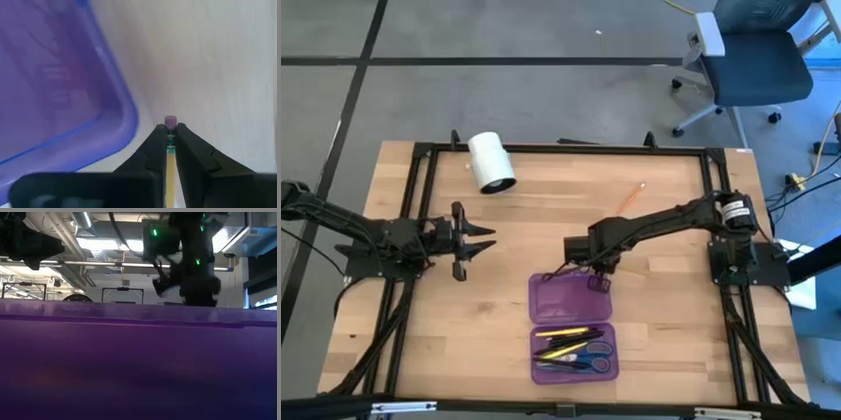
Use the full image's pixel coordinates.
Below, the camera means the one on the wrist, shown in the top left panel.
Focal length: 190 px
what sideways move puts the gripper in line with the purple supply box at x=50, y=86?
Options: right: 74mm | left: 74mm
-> left: 74mm
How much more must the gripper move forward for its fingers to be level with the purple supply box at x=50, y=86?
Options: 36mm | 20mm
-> 20mm
